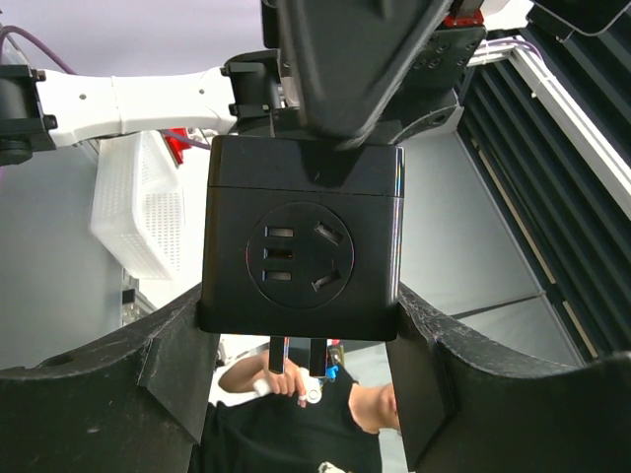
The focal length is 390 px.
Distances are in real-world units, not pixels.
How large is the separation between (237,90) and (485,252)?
366.6 cm

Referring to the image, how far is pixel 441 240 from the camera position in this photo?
3747 mm

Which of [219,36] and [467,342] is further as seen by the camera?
[219,36]

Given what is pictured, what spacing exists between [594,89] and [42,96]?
3.33 m

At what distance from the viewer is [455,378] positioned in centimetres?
7.2

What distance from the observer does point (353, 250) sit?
110 millimetres

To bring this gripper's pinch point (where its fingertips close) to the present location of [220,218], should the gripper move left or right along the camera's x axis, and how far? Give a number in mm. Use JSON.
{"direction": "left", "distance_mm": 22}

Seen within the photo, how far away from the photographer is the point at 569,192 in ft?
10.53

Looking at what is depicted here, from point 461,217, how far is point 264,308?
4.04m

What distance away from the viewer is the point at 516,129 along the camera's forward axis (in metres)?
3.69

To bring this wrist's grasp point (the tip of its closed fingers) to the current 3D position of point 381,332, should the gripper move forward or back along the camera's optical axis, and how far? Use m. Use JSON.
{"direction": "back", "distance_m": 0.039}

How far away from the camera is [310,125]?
0.266 feet

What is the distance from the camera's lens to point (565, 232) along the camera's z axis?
3.24m

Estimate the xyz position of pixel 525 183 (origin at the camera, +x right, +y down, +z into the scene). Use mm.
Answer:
(1981, -555, 3653)

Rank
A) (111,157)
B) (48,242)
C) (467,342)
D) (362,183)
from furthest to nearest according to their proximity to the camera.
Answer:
(111,157)
(48,242)
(362,183)
(467,342)

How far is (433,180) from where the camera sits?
4.08 metres

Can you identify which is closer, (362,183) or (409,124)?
(362,183)

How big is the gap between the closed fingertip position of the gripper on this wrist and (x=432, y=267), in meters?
3.65

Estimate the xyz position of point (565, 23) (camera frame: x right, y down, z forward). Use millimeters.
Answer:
(114, -101, 176)

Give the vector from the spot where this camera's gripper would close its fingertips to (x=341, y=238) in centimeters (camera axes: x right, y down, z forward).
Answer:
(1.2, -1.7, -4.0)

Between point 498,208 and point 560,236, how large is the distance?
674 millimetres

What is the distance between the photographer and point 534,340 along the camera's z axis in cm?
334.4

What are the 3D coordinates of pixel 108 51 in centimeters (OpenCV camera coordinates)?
(-36.4, -33.1, 66.3)

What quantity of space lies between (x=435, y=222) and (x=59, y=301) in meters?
3.63

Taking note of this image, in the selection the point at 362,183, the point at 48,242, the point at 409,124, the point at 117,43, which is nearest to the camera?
the point at 362,183

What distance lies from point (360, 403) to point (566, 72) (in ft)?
10.00

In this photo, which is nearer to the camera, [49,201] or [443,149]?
[49,201]
